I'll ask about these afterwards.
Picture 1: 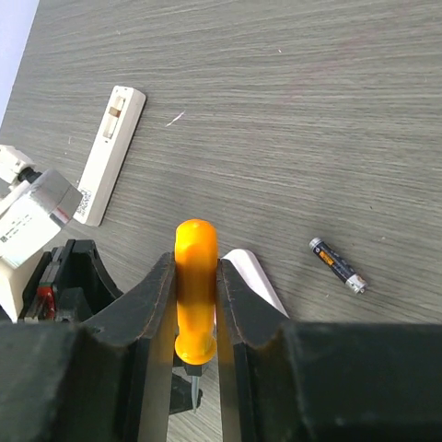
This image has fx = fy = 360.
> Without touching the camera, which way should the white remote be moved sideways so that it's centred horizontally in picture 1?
right
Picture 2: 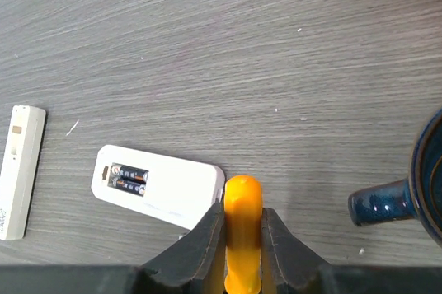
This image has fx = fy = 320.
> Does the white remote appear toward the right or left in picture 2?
left
